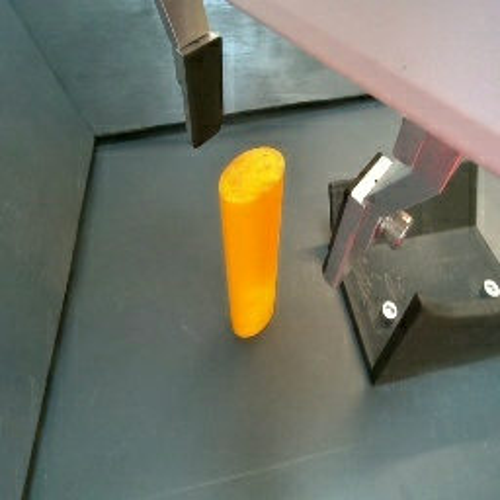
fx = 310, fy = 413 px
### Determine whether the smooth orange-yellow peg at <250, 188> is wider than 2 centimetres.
Yes.

